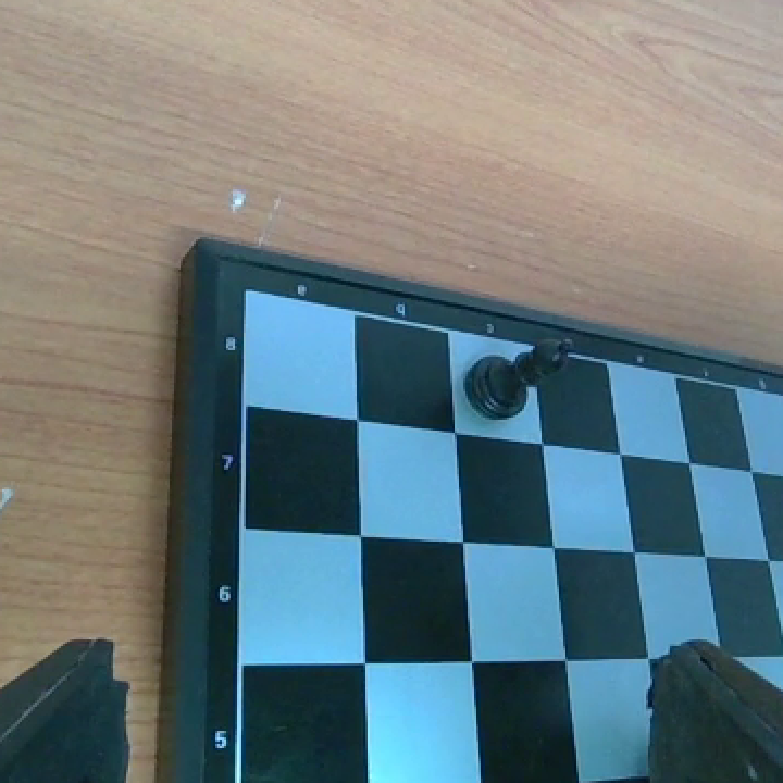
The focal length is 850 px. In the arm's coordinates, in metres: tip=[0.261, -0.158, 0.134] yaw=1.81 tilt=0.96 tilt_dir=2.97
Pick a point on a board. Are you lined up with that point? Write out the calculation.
Board: at (425, 592)
Where the gripper would land if lowered vertically: (125, 728)
Offset right in the picture ≈ 0.071 m
Offset up in the picture ≈ 0.034 m
Picture right, in the arm's axes = (cos(yaw), sin(yaw)) = (cos(1.81), sin(1.81)) = (-0.237, 0.972)
Picture up, in the arm's axes = (-sin(yaw), cos(yaw)) = (-0.972, -0.237)
Move = offset right * picture right + offset up * picture up = 0.071 * (-0.237, 0.972) + 0.034 * (-0.972, -0.237) = (-0.050, 0.061) m
Target = tip + move = (0.261, -0.158) + (-0.050, 0.061) = (0.211, -0.097) m
Distance to move = sqrt((-0.050)^2 + 0.061^2) = 0.079 m
Lined up (within 0.02 m)? 0.079 >= 0.02, so no
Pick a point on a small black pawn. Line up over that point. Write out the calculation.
Small black pawn: at (499, 383)
Where the gripper would land if lowered vertically: (125, 728)
Offset right in the picture ≈ 0.090 m
Offset up in the picture ≈ 0.094 m
Picture right, in the arm's axes = (cos(yaw), sin(yaw)) = (cos(1.81), sin(1.81)) = (-0.237, 0.972)
Picture up, in the arm's axes = (-sin(yaw), cos(yaw)) = (-0.972, -0.237)
Move = offset right * picture right + offset up * picture up = 0.090 * (-0.237, 0.972) + 0.094 * (-0.972, -0.237) = (-0.113, 0.065) m
Target = tip + move = (0.261, -0.158) + (-0.113, 0.065) = (0.148, -0.093) m
Distance to move = sqrt((-0.113)^2 + 0.065^2) = 0.130 m
Lined up before moving (within 0.02 m)? 0.130 >= 0.02, so no
